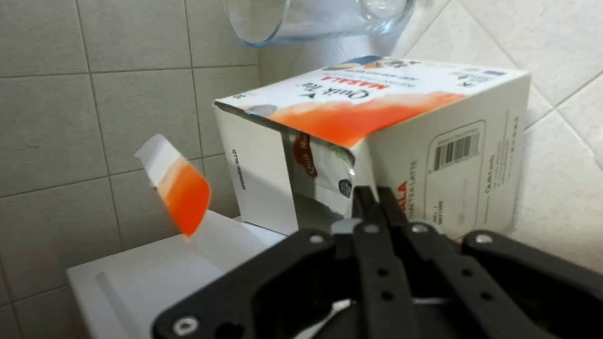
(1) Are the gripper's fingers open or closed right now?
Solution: Closed, or very nearly
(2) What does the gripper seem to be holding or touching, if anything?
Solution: It seems to be at the tea box's edge
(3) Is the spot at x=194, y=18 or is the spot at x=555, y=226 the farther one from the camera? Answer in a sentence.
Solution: Seen from the camera, of the spot at x=194, y=18 and the spot at x=555, y=226 the further one is the spot at x=194, y=18.
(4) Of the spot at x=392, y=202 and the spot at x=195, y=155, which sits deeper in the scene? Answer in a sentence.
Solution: Of the spot at x=392, y=202 and the spot at x=195, y=155, the one sitting further away is the spot at x=195, y=155.
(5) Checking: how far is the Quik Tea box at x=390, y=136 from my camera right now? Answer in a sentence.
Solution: From the viewpoint of this photo, the Quik Tea box at x=390, y=136 is 16.6 centimetres away.
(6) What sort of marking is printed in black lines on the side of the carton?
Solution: It's a barcode with a thin outline around it.
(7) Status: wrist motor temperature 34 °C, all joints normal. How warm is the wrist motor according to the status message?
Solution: The wrist motor is at 34 °C.
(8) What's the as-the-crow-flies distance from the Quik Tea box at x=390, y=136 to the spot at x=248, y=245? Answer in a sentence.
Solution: The spot at x=248, y=245 lies at a distance from the Quik Tea box at x=390, y=136 of about 22.3 centimetres.
